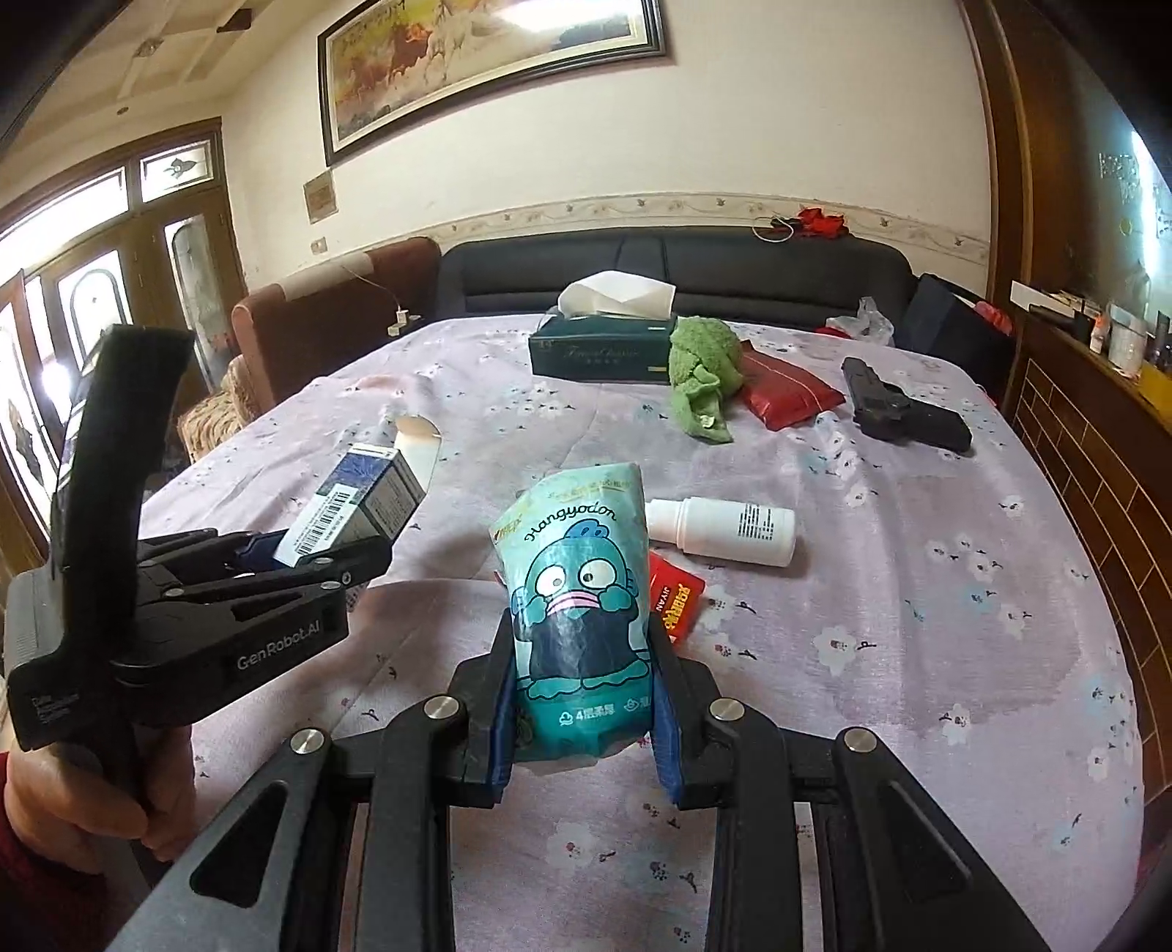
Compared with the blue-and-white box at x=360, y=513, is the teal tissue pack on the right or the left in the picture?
Right.

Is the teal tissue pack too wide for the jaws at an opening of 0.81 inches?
Yes.

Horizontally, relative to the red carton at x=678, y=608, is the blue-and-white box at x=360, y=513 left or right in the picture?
Left.

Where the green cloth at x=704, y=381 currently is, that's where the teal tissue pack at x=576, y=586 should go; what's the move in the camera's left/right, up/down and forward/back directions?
4.1 inches right, then 4.7 inches up, then 9.7 inches forward.

